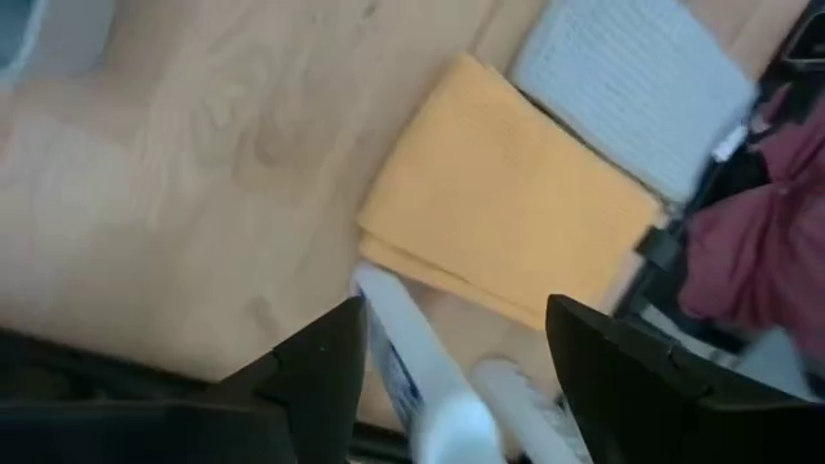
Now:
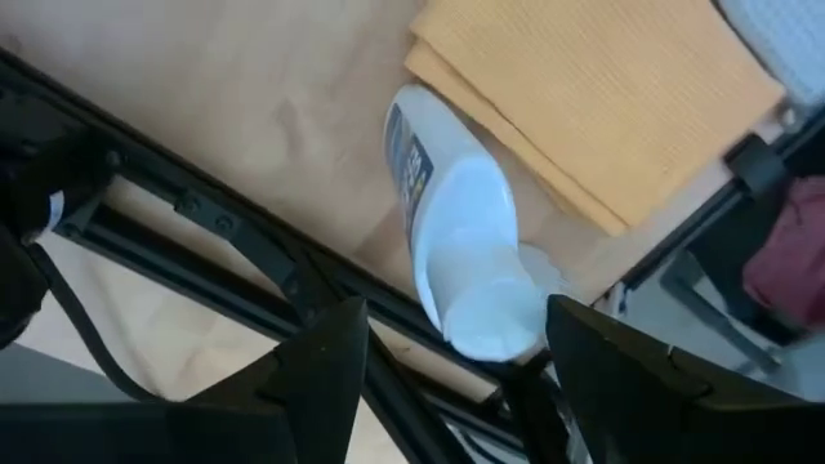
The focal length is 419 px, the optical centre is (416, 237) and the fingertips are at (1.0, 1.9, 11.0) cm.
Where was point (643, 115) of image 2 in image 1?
[565, 241]
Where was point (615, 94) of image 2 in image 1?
[543, 232]
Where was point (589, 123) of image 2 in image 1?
[523, 258]
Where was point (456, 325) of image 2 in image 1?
out of view
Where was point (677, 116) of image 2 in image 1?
[590, 236]
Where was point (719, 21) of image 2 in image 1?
[607, 167]
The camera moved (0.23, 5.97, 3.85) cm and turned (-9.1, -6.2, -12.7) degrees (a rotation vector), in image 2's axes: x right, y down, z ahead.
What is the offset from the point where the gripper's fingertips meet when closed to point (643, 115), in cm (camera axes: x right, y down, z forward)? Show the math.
In image 1: (565, 241)
Lens distortion: small
Corrected for the turn = (565, 241) rotated by (9.1, 6.2, 12.7) degrees = (622, 213)
Disparity in y = 213 - 115 = 98 px
Pixels from centre = 213 - 237 = -24 px
Depth = (focal length * move down - pixels from centre * move ahead) / disparity = (419 * 5.97 - (-24) * 3.85) / 98 = (2501.43 - (-92.4)) / 98 = 2593.83 / 98 = 26.5 cm
Right of the camera ~ 14.6 cm
Down from the camera ~ -7.8 cm
Offset = (right, down, depth) - fingertips = (14.6, -7.8, 26.5) - (1.0, 1.9, 11.0) = (13.6, -9.7, 15.5) cm
Between the fingers? no
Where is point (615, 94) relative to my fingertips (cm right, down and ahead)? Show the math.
In image 1: (543, 232)
Lens distortion: small
Corrected for the turn = (543, 232) rotated by (9.1, 6.2, 12.7) degrees = (601, 199)
Disparity in y = 199 - 94 = 105 px
Pixels from centre = 199 - 237 = -38 px
Depth = (focal length * move down - pixels from centre * move ahead) / disparity = (419 * 5.97 - (-38) * 3.85) / 105 = (2501.43 - (-146.3)) / 105 = 2647.73 / 105 = 25.2 cm
Right of the camera ~ 12.1 cm
Down from the camera ~ -8.7 cm
Offset = (right, down, depth) - fingertips = (12.1, -8.7, 25.2) - (1.0, 1.9, 11.0) = (11.1, -10.6, 14.2) cm
Between the fingers? no
